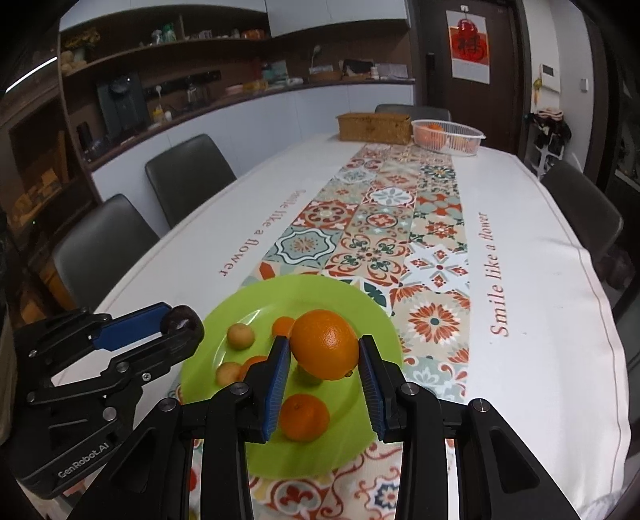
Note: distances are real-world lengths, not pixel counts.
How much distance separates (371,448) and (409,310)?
15.2cm

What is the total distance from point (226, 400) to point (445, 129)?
40.58 inches

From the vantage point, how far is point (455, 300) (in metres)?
0.260

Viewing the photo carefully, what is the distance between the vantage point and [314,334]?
4.46 inches

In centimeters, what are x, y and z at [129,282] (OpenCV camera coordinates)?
(-37.9, 1.4, 37.3)

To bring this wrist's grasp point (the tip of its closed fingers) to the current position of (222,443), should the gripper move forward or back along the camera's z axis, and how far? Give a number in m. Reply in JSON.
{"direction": "back", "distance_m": 0.078}

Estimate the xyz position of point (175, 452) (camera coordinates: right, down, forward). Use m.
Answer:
(-0.043, 0.051, 0.047)

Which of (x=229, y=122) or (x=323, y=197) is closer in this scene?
(x=323, y=197)

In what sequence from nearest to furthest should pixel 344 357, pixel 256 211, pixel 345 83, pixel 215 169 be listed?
pixel 344 357
pixel 256 211
pixel 215 169
pixel 345 83

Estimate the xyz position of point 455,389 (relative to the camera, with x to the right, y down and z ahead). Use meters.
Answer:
(0.122, 0.105, 0.188)

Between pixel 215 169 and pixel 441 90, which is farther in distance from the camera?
pixel 441 90

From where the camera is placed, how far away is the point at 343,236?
0.372 m

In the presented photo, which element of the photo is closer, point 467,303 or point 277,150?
point 467,303

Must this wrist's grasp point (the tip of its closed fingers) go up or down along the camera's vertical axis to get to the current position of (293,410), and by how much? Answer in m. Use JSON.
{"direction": "down", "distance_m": 0.064}

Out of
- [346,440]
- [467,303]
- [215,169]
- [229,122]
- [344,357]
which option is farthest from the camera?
[229,122]

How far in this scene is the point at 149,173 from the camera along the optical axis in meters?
0.721

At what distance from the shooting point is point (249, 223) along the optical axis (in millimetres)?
446

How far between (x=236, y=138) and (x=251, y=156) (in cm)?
16.0

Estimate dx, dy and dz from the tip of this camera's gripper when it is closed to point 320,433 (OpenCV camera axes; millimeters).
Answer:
(-4, 84, 31)

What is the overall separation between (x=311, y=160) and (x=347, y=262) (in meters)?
0.475

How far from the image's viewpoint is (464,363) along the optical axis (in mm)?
204

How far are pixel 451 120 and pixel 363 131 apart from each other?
459mm

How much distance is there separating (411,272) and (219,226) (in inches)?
14.48

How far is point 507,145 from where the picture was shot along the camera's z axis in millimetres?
1470

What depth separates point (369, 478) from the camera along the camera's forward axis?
14.5 cm

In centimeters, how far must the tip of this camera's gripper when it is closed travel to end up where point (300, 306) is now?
14.5

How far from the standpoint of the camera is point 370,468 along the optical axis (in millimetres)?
151
